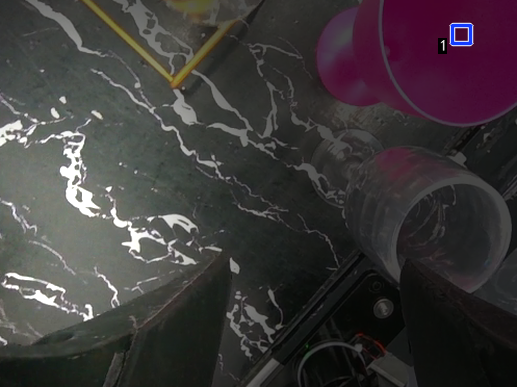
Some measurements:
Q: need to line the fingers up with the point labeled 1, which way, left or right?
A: The point labeled 1? right.
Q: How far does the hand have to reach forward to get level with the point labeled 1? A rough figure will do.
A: About 14 centimetres along the axis.
